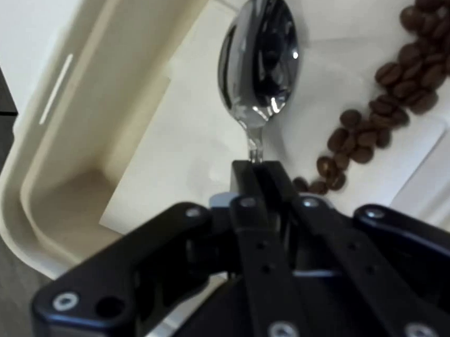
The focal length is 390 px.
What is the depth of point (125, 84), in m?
0.185
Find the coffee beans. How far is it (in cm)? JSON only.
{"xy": [419, 65], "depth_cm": 16.5}
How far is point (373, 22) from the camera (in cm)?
16.6
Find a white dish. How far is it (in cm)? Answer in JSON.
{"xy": [109, 79], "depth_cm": 17.7}
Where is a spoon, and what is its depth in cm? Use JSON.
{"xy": [258, 58], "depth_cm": 15.9}
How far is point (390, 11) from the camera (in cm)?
16.4
